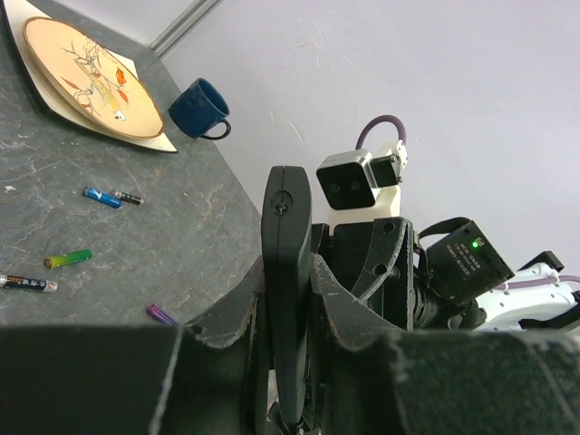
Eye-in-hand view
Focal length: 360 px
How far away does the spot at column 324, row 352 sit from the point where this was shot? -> 7.0 centimeters
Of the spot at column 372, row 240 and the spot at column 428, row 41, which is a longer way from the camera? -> the spot at column 428, row 41
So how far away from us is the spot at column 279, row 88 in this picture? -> 79.7 centimeters
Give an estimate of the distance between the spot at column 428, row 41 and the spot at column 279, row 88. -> 32.1 centimeters
